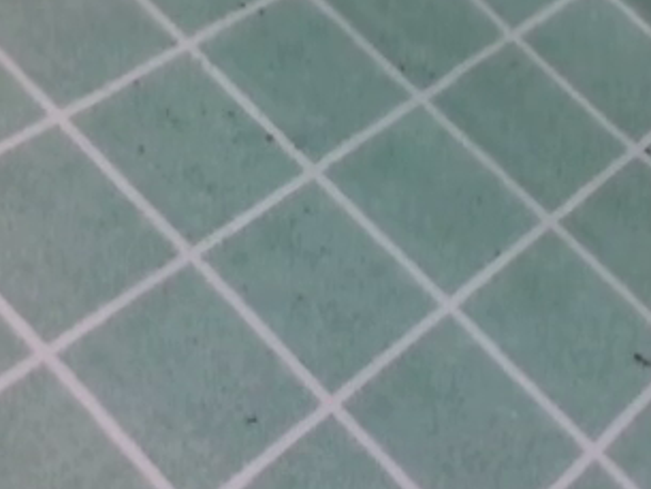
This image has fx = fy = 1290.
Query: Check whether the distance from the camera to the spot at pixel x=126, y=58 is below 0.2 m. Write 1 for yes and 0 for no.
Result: 0
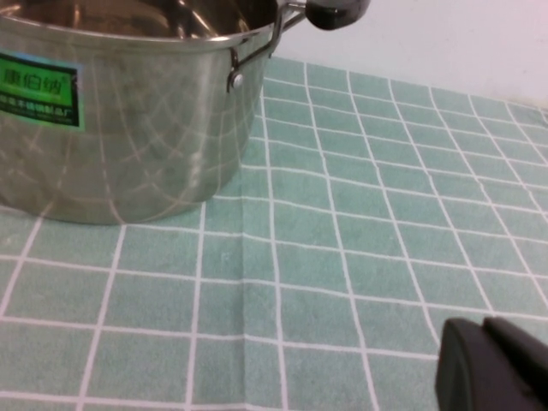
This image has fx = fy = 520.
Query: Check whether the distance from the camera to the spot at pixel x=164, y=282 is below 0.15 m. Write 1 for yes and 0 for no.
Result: 0
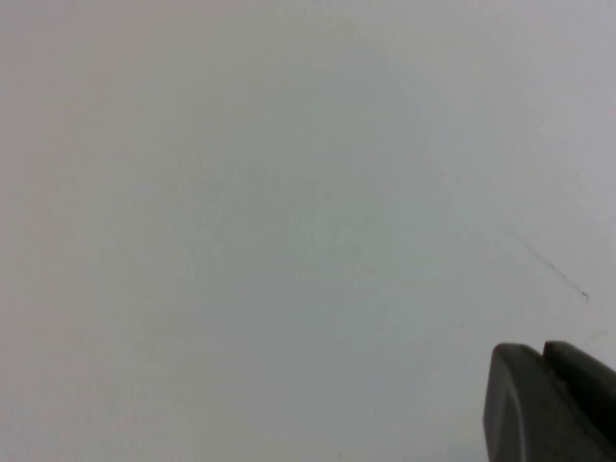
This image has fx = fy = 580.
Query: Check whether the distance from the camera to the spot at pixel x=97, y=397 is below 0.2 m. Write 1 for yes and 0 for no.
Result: 0
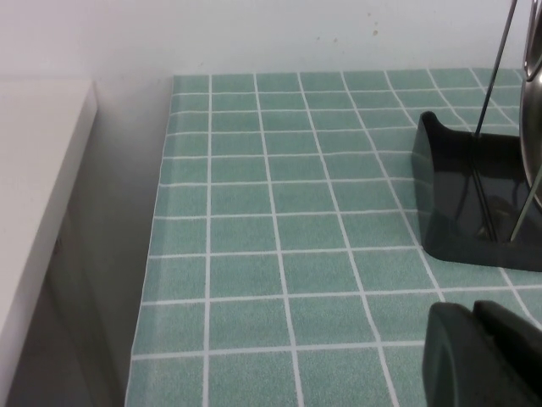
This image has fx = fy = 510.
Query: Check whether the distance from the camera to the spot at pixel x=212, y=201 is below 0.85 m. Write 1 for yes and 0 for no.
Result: 1
